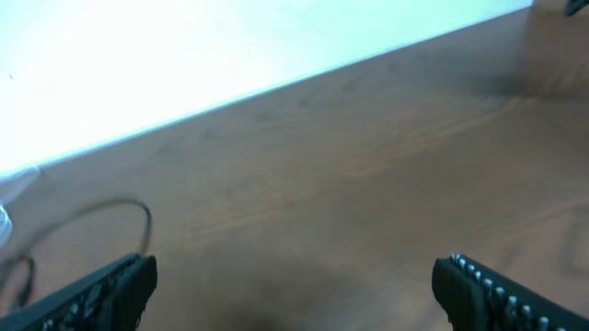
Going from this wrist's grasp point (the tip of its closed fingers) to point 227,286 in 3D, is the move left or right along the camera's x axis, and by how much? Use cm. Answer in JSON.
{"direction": "left", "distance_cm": 7.6}

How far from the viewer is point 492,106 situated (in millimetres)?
518

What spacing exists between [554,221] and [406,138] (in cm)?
21.6

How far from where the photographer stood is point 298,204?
0.408 m

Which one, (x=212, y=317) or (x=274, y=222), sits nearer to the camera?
(x=212, y=317)

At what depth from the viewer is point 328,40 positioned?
67.7cm

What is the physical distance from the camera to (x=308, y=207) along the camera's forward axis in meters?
0.402

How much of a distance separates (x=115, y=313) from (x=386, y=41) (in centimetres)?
79.3

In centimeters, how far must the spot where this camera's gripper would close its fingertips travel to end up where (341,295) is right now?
23.8

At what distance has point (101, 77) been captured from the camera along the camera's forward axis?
1.776ft

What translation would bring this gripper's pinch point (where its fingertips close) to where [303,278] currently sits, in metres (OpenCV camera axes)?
(0.008, 0.089, 0.231)

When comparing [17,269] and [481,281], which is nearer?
[481,281]

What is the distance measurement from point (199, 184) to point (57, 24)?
0.347 metres

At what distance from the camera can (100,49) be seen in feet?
1.698

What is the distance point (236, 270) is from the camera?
1.130 ft

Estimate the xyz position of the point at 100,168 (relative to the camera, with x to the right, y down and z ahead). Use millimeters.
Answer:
(-358, 5, 541)

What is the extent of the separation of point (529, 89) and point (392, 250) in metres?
0.445

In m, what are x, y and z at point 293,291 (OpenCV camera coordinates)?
(-0.004, 0.133, 0.317)

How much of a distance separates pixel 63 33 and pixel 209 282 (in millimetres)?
476

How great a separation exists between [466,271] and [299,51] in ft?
2.126

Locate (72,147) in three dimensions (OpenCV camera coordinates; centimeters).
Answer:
(-44.5, -3.6, 58.6)

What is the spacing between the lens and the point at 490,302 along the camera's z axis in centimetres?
7.3

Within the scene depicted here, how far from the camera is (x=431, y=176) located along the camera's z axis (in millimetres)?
413

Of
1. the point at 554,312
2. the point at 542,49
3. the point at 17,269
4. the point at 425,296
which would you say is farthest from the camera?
the point at 542,49

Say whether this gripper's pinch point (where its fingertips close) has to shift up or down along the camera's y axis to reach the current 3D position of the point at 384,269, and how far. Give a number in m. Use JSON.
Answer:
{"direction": "down", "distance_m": 0.078}

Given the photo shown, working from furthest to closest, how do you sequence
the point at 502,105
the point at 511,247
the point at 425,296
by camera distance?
the point at 502,105 → the point at 511,247 → the point at 425,296
